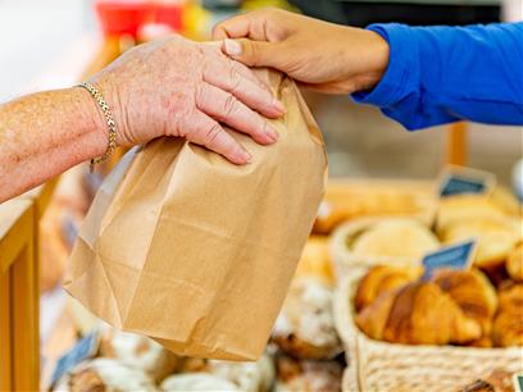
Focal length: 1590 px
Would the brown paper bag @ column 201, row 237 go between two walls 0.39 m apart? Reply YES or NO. YES
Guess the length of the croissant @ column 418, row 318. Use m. 0.15 m
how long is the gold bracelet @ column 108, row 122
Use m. 0.07 m
